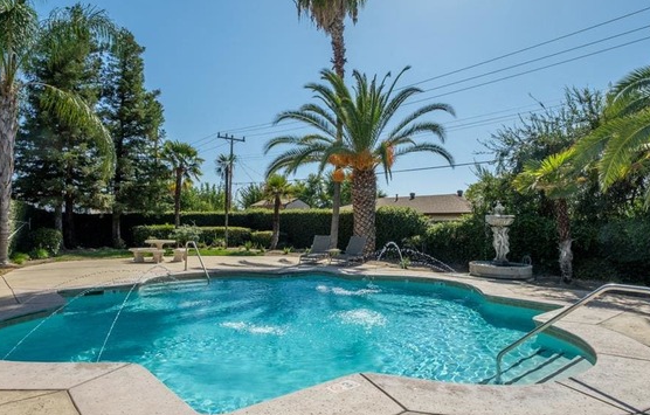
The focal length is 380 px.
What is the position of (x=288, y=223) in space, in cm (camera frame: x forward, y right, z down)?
(2397, -234, 104)

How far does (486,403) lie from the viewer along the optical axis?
3122mm

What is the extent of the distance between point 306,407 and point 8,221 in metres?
14.4

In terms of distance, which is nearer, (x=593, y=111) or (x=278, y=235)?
(x=593, y=111)

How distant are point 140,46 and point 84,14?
13.3 metres

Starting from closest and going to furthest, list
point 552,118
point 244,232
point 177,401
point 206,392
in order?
point 177,401, point 206,392, point 552,118, point 244,232

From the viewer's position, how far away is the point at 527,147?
48.0 ft

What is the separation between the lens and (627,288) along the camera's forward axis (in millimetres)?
3507

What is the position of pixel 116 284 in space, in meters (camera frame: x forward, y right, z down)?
(9.44, -5.28, 1.95)

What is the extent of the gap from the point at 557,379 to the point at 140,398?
4254mm

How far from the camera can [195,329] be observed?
280 inches

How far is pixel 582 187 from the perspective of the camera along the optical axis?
37.8 ft

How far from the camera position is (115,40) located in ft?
41.1

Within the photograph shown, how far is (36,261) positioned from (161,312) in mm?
10993

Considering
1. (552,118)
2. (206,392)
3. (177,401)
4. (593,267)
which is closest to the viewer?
(177,401)

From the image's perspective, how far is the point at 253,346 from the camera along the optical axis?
6.26 metres

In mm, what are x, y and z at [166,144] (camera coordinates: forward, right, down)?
(24711, -10371, -4114)

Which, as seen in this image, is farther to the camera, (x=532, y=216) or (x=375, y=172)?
(x=375, y=172)

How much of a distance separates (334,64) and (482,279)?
43.2ft

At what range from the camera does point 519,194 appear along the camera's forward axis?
1391 cm

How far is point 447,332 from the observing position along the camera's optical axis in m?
7.07

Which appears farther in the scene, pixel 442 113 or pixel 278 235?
pixel 278 235

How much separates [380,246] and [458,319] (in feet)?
34.3
